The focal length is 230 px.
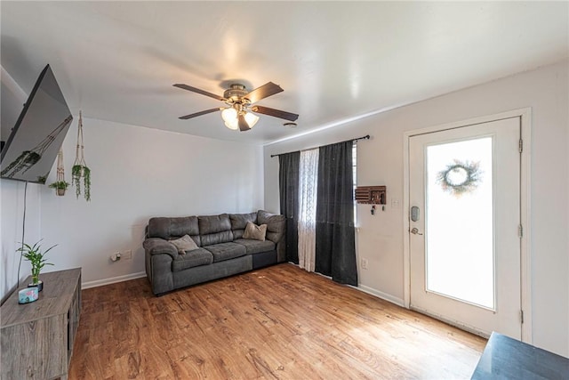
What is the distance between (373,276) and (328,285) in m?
0.70

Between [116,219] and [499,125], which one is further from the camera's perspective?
[116,219]

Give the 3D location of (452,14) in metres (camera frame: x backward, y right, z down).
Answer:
(-1.39, 1.01, -1.05)

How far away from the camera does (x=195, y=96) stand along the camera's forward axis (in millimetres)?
2586

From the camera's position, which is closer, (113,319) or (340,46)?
(340,46)

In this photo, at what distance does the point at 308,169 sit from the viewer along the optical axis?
4.24m

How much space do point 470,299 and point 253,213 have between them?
3.78m

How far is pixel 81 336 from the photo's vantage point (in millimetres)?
2254

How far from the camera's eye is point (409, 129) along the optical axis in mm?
2852

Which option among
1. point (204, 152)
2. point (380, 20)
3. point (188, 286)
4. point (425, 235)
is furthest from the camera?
point (204, 152)

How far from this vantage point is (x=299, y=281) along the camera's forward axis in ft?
12.1

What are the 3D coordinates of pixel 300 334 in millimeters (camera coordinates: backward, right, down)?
(-2344, 166, 1454)

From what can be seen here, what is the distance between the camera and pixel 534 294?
201 cm

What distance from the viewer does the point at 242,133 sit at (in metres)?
4.33

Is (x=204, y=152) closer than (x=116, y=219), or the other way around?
(x=116, y=219)

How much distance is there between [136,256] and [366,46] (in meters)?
4.28

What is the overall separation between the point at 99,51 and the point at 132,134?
2.33 m

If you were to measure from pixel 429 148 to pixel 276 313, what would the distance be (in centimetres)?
263

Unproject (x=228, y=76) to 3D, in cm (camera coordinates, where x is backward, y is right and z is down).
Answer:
(-213, -51, -104)

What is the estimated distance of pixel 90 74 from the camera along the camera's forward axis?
210 centimetres

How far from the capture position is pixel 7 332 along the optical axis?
4.93 ft

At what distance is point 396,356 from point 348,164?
2.37 m

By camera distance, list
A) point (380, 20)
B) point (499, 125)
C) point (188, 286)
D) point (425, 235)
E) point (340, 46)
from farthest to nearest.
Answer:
point (188, 286), point (425, 235), point (499, 125), point (340, 46), point (380, 20)
